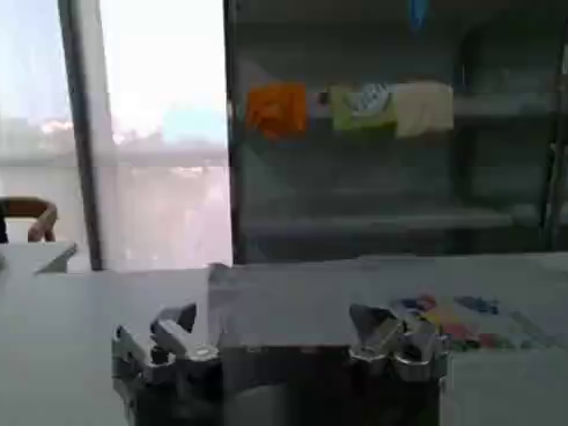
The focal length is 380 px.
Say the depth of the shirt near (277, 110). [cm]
around 114.3cm

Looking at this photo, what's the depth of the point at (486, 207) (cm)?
around 143.6cm

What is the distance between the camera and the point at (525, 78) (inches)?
around 50.0in

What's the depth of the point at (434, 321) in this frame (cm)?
around 49.7cm

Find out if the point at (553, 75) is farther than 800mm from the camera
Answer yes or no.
yes

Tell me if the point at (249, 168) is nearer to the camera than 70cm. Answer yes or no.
no

